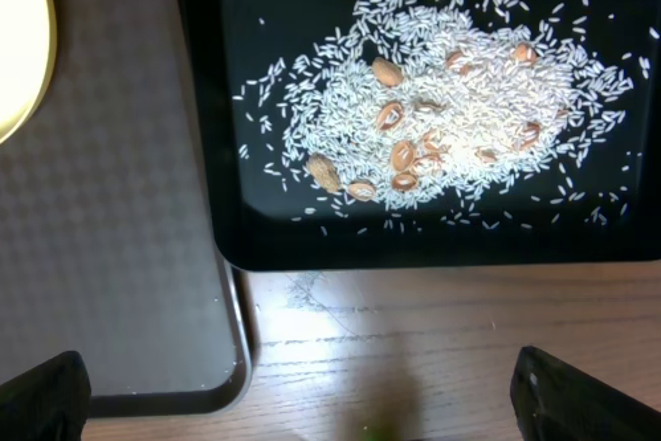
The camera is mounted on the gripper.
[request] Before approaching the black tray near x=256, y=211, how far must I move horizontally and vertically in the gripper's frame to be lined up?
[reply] Left by 2.6cm and down by 4.1cm
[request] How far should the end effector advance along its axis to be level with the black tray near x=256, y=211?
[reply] 20.5cm
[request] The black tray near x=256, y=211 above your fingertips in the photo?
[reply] Yes
